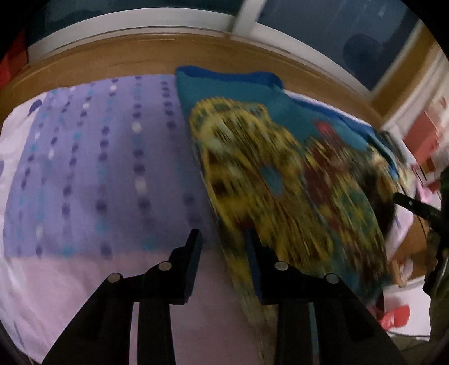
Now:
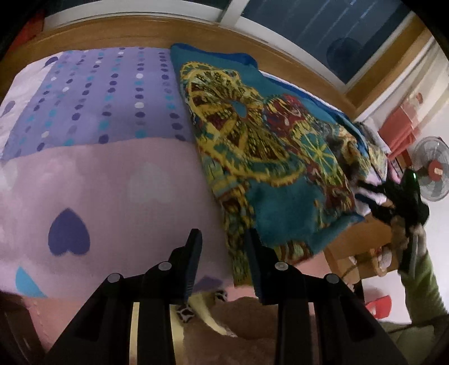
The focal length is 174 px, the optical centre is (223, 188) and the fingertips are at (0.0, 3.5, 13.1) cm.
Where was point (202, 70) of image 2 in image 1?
[219, 113]
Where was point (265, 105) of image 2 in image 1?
[303, 160]
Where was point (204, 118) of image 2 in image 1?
[231, 223]
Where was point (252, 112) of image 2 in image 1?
[289, 181]
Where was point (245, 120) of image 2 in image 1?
[282, 202]
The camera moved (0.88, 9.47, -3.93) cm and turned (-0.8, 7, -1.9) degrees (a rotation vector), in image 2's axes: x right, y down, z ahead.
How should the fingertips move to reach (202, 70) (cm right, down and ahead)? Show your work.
Match in image 1: (219, 113)
Lens distortion: too large to triangulate
Estimated depth ≈ 21.7 cm
Right of the camera ≈ -3.2 cm
Down from the camera ≈ -17.9 cm
From the fingertips = (right, down, depth) − fingertips = (-3.2, -17.9, 21.7) − (0.0, 3.5, 13.1) = (-3.2, -21.4, 8.6) cm
Is that point where the fingertips would close? no
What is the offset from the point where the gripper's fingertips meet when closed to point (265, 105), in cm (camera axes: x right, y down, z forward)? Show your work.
Match in image 1: (303, 160)
Lens distortion: too large to triangulate
Estimated depth ≈ 23.9 cm
Right of the camera ≈ 6.4 cm
Down from the camera ≈ -12.6 cm
From the fingertips = (right, down, depth) − fingertips = (6.4, -12.6, 23.9) − (0.0, 3.5, 13.1) = (6.4, -16.1, 10.8) cm
Is that point where the fingertips would close? no
